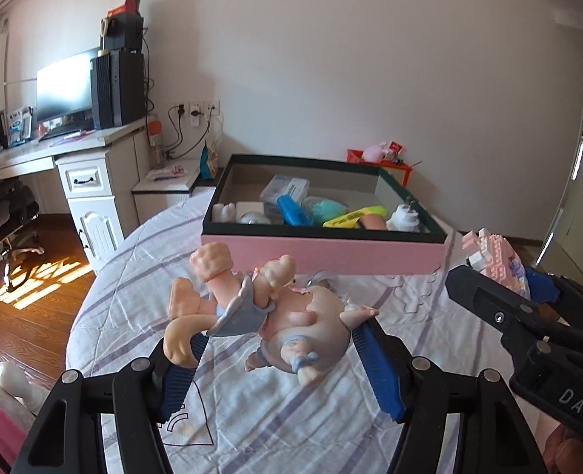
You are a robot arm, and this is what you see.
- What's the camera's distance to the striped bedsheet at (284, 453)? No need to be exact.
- That's 12 cm.
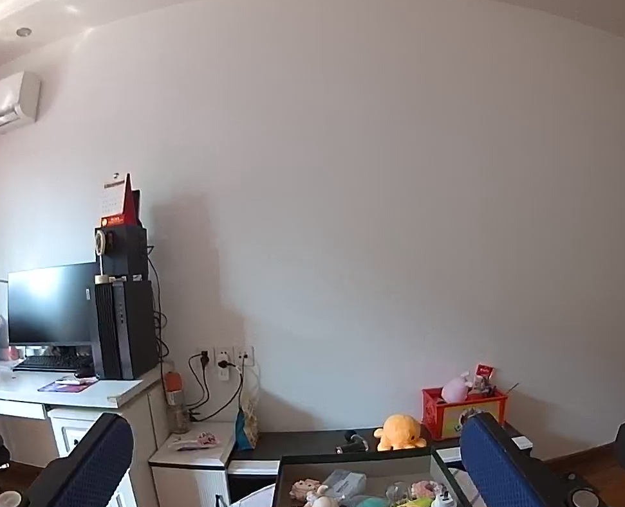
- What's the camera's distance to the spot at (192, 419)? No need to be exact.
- That's 156 cm.
